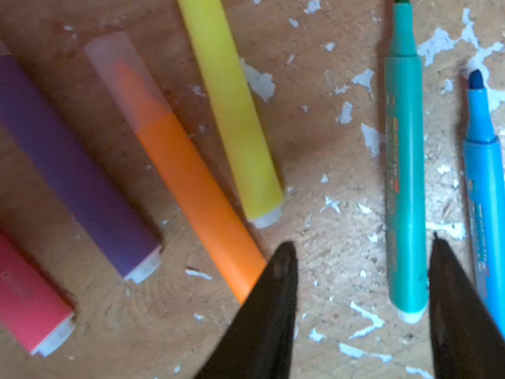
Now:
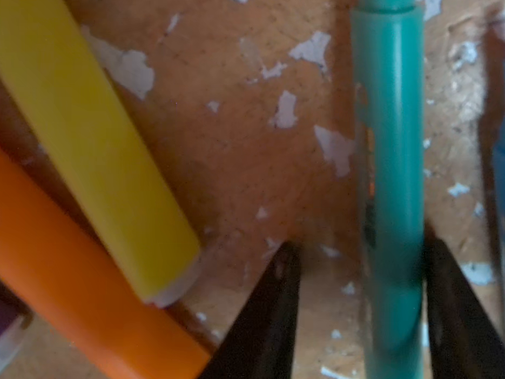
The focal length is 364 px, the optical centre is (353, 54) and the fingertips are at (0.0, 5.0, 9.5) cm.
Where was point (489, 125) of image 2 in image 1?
[460, 129]
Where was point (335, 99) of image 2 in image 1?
[374, 108]
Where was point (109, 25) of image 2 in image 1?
[255, 58]
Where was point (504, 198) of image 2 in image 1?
[469, 169]
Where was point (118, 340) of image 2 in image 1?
[231, 248]
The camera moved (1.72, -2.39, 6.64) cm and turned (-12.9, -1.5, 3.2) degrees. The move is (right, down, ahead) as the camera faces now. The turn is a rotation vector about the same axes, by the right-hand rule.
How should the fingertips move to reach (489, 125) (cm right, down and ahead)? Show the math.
Same point in image 1: (460, 129)
Lens distortion: small
With the camera's turn undone = (460, 129) rotated by (12.9, 1.5, -3.2) degrees = (470, 40)
Disparity in y = 40 - 125 = -85 px
Pixels from centre = 40 - 54 = -14 px
Depth = (focal length · move down - pixels from centre · move ahead) / disparity = (364 · (-2.39) - (-14) · 6.64) / (-85) = (-869.96 - (-92.96)) / (-85) = -777 / (-85) = 9.1 cm
Right of the camera = (x - centre x) · depth / focal length = (489 - 353) · 9.1 / 364 = 3.4 cm
Down from the camera = (y - centre y) · depth / focal length = (125 - 54) · 9.1 / 364 = 1.8 cm
From the fingertips = (right, down, depth) - fingertips = (3.4, 1.8, 9.1) - (0.0, 5.0, 9.5) = (3.4, -3.2, -0.4) cm
If I closed now, would that point be between the fingertips? no
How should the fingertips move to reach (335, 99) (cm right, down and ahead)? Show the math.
Same point in image 1: (374, 108)
Lens distortion: small
With the camera's turn undone = (374, 108) rotated by (12.9, 1.5, -3.2) degrees = (384, 24)
Disparity in y = 24 - 99 = -75 px
Pixels from centre = 24 - 54 = -30 px
Depth = (focal length · move down - pixels from centre · move ahead) / disparity = (364 · (-2.39) - (-30) · 6.64) / (-75) = (-869.96 - (-199.2)) / (-75) = -670.76 / (-75) = 8.9 cm
Right of the camera = (x - centre x) · depth / focal length = (335 - 353) · 8.9 / 364 = -0.4 cm
Down from the camera = (y - centre y) · depth / focal length = (99 - 54) · 8.9 / 364 = 1.1 cm
From the fingertips = (right, down, depth) - fingertips = (-0.4, 1.1, 8.9) - (0.0, 5.0, 9.5) = (-0.4, -3.9, -0.6) cm
If I closed now, would that point be between the fingertips? no
